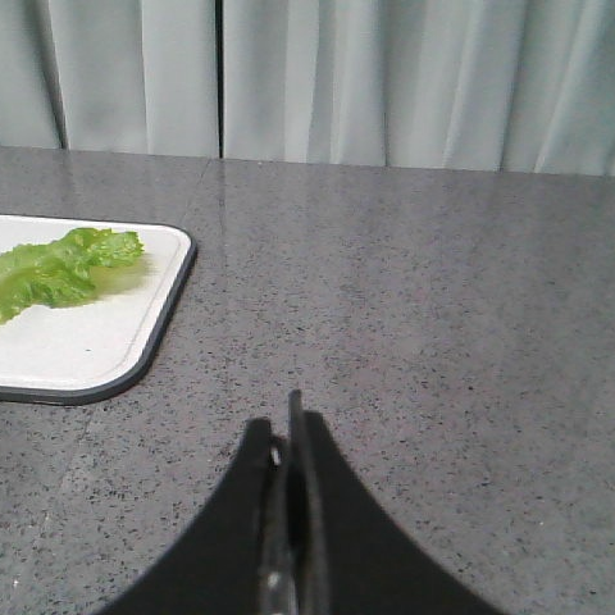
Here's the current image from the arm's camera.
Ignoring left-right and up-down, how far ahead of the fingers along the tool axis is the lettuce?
Moving straight along its axis, the tool tip reaches the level of the lettuce after 36.1 cm.
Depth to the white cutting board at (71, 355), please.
Looking through the camera, the white cutting board is about 42.7 cm away.
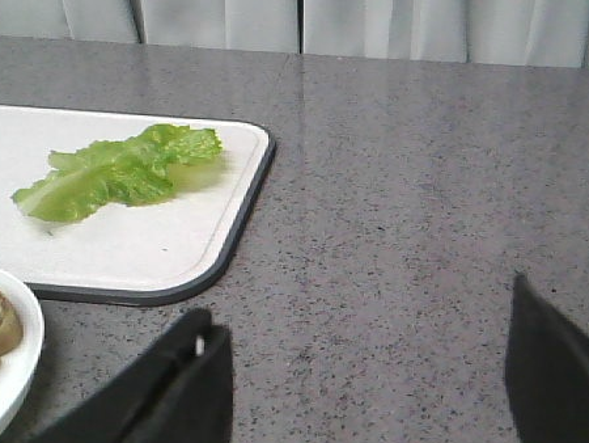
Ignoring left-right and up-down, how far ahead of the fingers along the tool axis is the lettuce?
Moving straight along its axis, the tool tip reaches the level of the lettuce after 36.0 cm.
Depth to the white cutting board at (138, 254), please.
Looking through the camera, the white cutting board is about 43.0 cm away.
